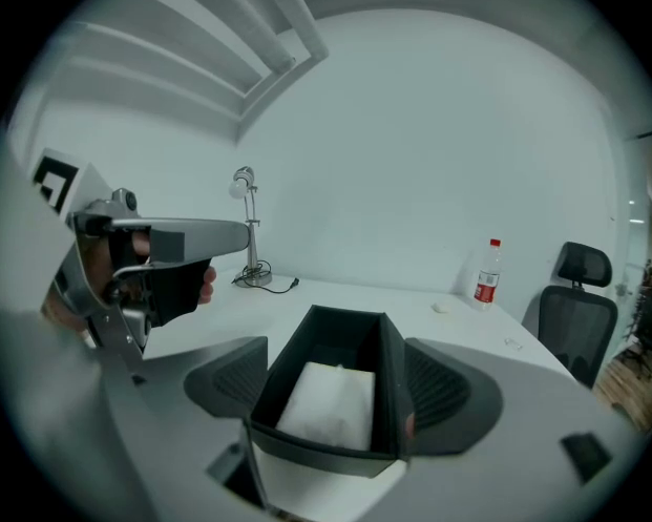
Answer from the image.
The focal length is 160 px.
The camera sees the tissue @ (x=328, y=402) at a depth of 13.7 centimeters.
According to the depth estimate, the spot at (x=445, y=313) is 39.2 centimeters from the camera.
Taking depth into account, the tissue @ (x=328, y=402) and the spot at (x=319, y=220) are 59.4 centimeters apart.
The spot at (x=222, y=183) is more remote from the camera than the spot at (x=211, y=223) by 62.1 centimeters.
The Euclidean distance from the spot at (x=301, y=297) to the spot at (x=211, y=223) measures 44.1 centimeters.
